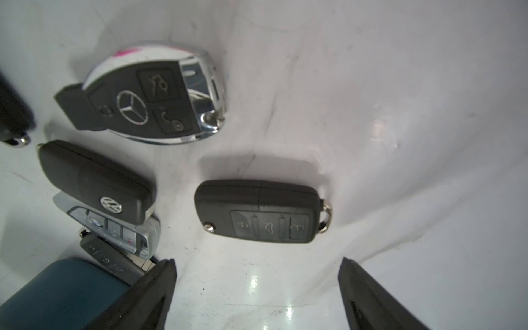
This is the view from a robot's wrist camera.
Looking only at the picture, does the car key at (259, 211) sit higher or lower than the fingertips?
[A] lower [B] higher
B

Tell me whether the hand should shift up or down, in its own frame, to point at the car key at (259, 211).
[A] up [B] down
A

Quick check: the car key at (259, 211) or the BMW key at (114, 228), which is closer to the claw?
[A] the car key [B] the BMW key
A

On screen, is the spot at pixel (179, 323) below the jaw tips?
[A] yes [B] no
A

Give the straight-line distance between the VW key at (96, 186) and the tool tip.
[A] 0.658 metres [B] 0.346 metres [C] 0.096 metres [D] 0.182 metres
C

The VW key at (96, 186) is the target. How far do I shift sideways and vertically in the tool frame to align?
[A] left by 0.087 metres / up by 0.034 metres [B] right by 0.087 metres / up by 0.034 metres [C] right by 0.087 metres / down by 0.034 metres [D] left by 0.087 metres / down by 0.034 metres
A

